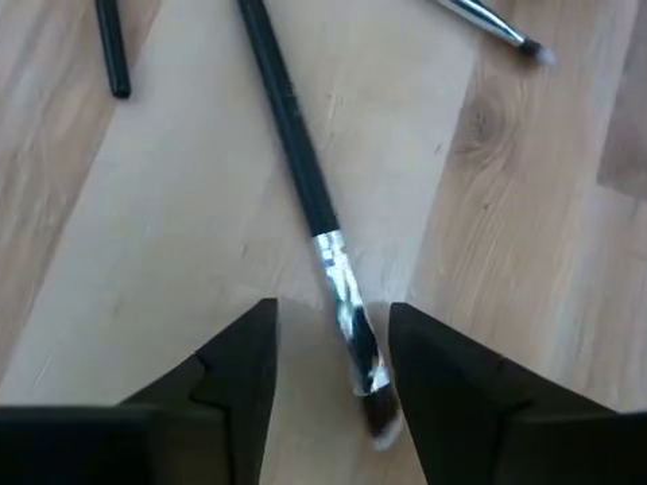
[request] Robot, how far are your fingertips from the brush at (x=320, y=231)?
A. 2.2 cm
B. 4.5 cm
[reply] A
